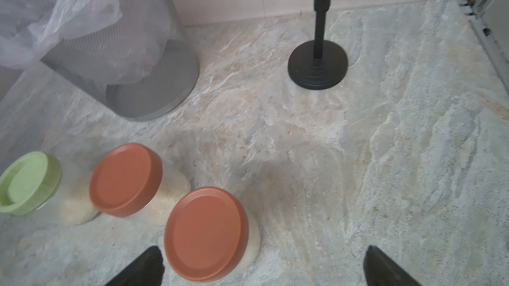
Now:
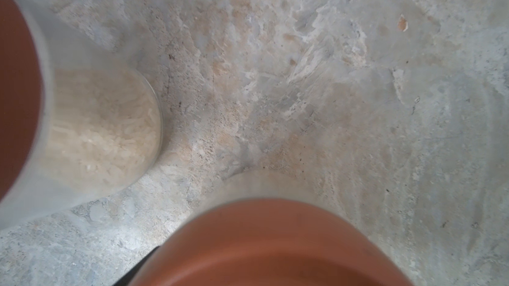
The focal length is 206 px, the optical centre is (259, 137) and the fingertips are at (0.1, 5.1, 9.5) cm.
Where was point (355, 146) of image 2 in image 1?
[276, 187]
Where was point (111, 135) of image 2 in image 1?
[170, 197]
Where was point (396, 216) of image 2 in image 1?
[302, 218]
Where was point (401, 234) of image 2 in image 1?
[306, 227]
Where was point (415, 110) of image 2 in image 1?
[301, 165]
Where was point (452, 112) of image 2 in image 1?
[319, 163]
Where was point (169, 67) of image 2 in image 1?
[193, 169]
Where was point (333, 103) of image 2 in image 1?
[263, 170]
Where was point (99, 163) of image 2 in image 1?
[164, 210]
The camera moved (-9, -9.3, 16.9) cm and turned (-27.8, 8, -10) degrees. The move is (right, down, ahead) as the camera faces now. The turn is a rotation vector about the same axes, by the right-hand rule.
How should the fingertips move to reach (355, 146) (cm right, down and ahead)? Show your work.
Same point in image 1: (276, 187)
Lens distortion: small
Corrected for the turn = (276, 187) rotated by (27.8, -8, 10) degrees = (247, 85)
Shift in x = 247 - 355 = -108 px
Pixels from centre = 247 - 259 = -12 px
Depth = (focal length * move right - pixels from centre * move ahead) / shift = (206 * (-9) - (-12) * 16.9) / (-108) = (-1854 - (-202.8)) / (-108) = -1651.2 / (-108) = 15.3 cm
Right of the camera = (x - centre x) * depth / focal length = (355 - 259) * 15.3 / 206 = 7.1 cm
Down from the camera = (y - centre y) * depth / focal length = (146 - 137) * 15.3 / 206 = 0.7 cm
From the fingertips = (right, down, depth) - fingertips = (7.1, 0.7, 15.3) - (0.1, 5.1, 9.5) = (7.0, -4.4, 5.8) cm
Would the fingertips close on that exact spot? no
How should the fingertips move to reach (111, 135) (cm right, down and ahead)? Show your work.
Same point in image 1: (170, 197)
Lens distortion: small, but non-square pixels can throw off triangulation
Depth by eye: about 9.0 cm
Right of the camera = (x - centre x) * depth / focal length = (111 - 259) * 9.0 / 206 = -6.5 cm
Down from the camera = (y - centre y) * depth / focal length = (135 - 137) * 9.0 / 206 = -0.1 cm
From the fingertips = (right, down, depth) - fingertips = (-6.5, -0.1, 9.0) - (0.1, 5.1, 9.5) = (-6.6, -5.2, -0.5) cm
Would the fingertips close on that exact spot? no
